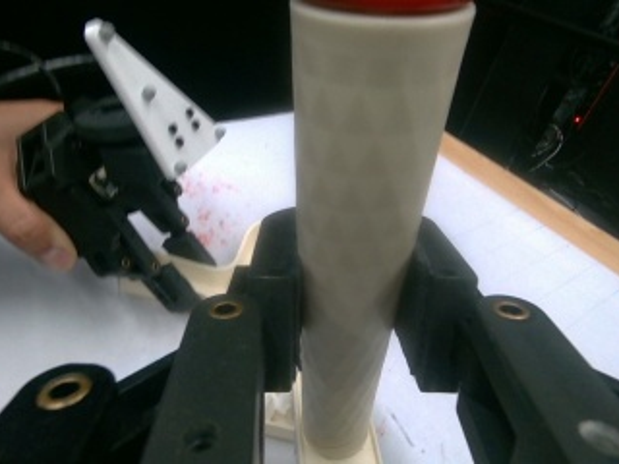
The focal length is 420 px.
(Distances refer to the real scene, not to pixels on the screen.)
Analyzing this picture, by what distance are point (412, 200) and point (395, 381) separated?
0.224 meters

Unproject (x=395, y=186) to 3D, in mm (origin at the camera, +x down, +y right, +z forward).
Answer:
(-8, 14, 70)

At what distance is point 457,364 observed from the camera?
0.259 feet

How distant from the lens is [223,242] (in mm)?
345

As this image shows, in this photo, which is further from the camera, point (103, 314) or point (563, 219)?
point (563, 219)

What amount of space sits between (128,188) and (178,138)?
0.051m

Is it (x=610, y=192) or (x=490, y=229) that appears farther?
(x=610, y=192)

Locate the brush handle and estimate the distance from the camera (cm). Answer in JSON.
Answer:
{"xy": [366, 194], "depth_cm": 7.0}

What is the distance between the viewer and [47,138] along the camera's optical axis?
0.201 m

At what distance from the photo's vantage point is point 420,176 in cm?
7.2

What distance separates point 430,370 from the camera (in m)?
0.081

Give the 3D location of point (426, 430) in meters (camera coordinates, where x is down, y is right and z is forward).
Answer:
(0.118, 0.070, 0.249)

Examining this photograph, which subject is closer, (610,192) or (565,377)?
(565,377)

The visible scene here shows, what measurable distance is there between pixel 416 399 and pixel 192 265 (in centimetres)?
17.2

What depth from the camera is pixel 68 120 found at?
0.680 ft

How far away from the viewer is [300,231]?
0.083 metres

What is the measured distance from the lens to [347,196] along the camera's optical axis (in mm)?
71
